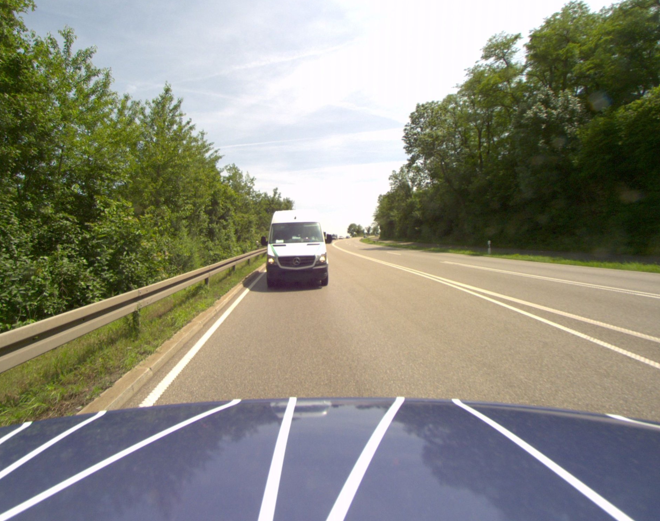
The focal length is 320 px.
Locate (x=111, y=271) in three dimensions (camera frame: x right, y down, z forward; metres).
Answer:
(-5.45, 0.27, 7.32)

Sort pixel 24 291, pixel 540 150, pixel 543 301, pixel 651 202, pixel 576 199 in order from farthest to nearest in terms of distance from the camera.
pixel 576 199 > pixel 540 150 > pixel 651 202 > pixel 543 301 > pixel 24 291

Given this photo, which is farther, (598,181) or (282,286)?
(598,181)

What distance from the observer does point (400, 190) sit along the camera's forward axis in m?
68.0

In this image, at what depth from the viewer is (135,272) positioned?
24.5 feet

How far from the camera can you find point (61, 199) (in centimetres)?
644

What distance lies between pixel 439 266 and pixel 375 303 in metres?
9.16

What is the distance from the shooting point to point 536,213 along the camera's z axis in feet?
96.7

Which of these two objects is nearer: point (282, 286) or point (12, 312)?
point (12, 312)

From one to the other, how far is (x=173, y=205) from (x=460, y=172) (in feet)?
121

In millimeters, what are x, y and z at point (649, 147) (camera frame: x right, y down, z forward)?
(16039, -5851, 17938)

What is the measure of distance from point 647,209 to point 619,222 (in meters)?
4.40

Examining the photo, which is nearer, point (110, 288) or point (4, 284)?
point (4, 284)

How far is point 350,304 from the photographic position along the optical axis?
25.8 feet

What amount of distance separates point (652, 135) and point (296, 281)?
22.1 m

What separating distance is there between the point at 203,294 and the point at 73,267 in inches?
120

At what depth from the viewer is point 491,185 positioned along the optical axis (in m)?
35.6

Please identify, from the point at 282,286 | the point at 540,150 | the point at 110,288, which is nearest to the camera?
the point at 110,288

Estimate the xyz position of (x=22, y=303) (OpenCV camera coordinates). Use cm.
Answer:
(-528, 75, 491)

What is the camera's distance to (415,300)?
8.39 m

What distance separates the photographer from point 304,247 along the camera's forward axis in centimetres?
1022

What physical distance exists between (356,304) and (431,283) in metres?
4.02

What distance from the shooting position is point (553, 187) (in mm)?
25818
